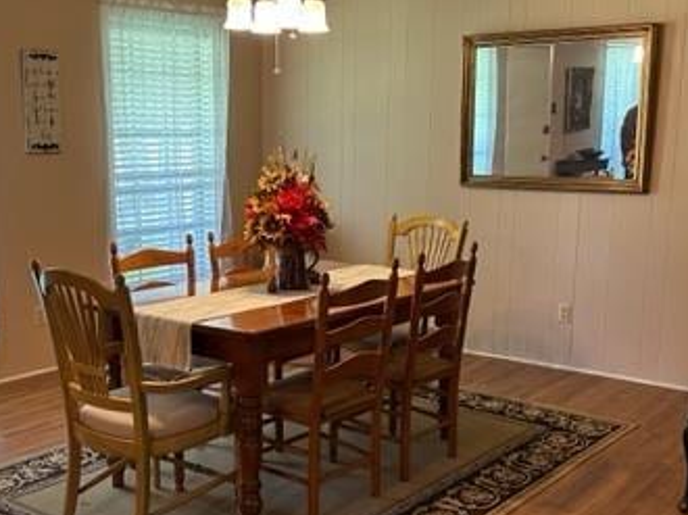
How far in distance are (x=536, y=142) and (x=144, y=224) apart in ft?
8.01

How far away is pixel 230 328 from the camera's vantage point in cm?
313

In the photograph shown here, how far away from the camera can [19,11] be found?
4994 mm

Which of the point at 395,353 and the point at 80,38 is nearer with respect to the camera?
the point at 395,353

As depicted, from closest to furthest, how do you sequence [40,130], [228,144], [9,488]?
1. [9,488]
2. [40,130]
3. [228,144]

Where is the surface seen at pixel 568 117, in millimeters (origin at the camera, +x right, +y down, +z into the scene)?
(1265, -785, 5291)

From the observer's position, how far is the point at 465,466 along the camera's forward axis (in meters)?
3.88

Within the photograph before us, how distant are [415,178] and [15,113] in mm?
2451

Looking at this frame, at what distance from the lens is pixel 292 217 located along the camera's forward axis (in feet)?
12.2

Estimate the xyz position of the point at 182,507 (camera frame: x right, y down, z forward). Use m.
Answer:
(-0.61, 0.94, 3.42)

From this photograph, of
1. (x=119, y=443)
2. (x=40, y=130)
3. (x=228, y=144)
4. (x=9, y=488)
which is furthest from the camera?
(x=228, y=144)

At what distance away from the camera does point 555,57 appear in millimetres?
5289

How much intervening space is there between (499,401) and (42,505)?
94.9 inches

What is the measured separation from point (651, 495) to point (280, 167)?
1960 millimetres

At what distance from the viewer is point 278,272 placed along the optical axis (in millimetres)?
3844

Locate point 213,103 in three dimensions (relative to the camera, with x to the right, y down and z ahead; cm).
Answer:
(-86, -101, 613)

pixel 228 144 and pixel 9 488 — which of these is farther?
pixel 228 144

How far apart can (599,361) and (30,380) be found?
326cm

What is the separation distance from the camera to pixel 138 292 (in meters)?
3.90

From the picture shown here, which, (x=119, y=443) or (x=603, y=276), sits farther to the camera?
(x=603, y=276)

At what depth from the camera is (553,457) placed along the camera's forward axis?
4002 millimetres

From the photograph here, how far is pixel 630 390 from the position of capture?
199 inches

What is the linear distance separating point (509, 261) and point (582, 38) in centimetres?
136
